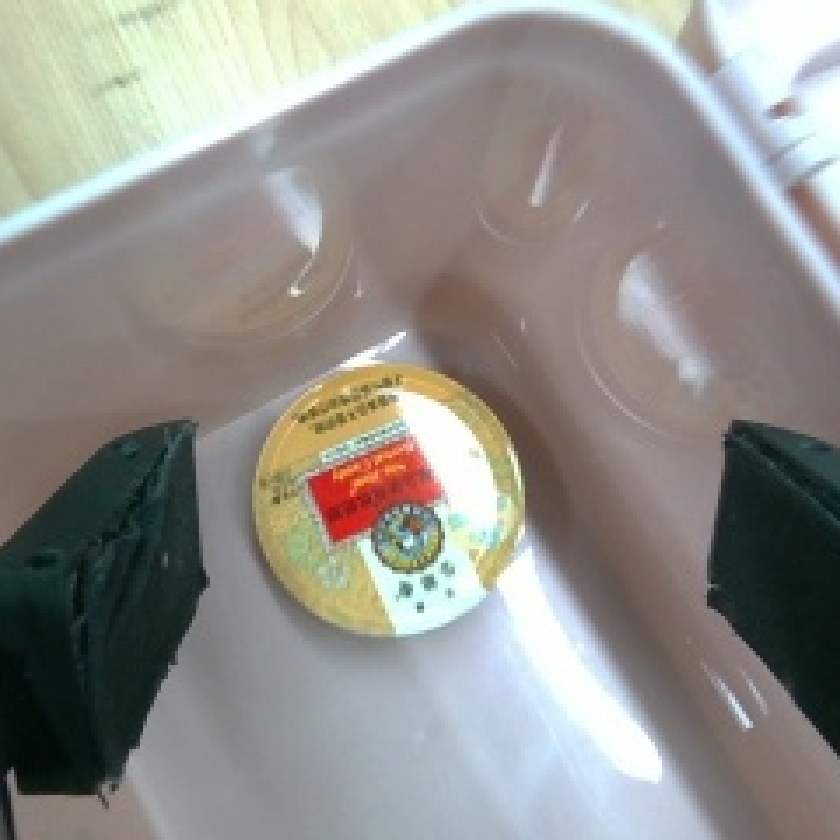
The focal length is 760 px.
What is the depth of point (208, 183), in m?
0.111
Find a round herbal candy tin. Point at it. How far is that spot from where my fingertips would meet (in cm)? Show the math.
Where the fingertips would meet: at (450, 463), depth: about 11.2 cm
Round herbal candy tin: at (390, 495), depth: about 19.3 cm
Ahead = object depth - fingertip depth = 19.3 - 11.2 = 8.1 cm
Right of the fingertips: about -0.9 cm
Down from the fingertips: about 1.3 cm
Total distance = sqrt(ahead^2 + right^2 + down^2) = sqrt(8.1^2 + (-0.9)^2 + 1.3^2) = 8.3 cm
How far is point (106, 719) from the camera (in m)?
0.068
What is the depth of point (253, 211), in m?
0.124
